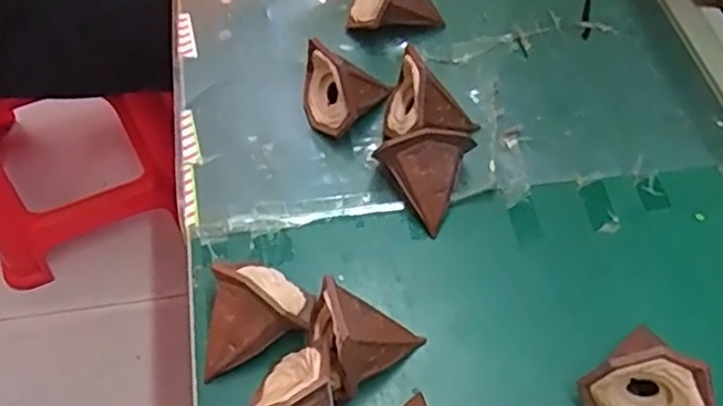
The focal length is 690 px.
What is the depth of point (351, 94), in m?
0.46
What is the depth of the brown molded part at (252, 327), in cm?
39.9
